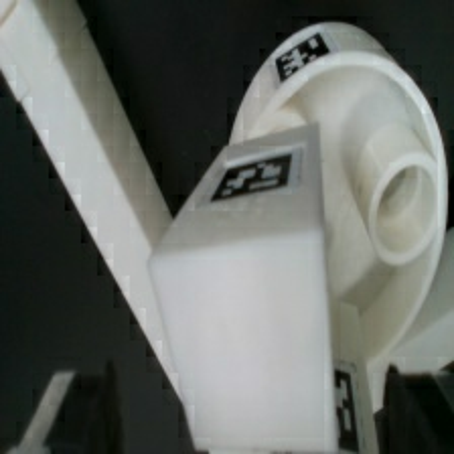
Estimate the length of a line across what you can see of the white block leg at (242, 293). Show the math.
True span ≈ 3.3 cm
Edges: (158, 299), (324, 289)
Apparent span = √((324 − 158)² + (299 − 289)²) = 166 px
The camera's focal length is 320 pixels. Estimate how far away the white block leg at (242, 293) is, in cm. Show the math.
Depth = focal length × true span / apparent span = 320 × 3.3 / 166 = 6.4 cm
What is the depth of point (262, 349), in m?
0.066
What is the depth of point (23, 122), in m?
0.159
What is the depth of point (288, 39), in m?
0.149
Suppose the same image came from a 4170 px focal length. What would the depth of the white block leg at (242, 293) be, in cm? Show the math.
Depth = focal length × true span / apparent span = 4170 × 3.3 / 166 = 82.9 cm
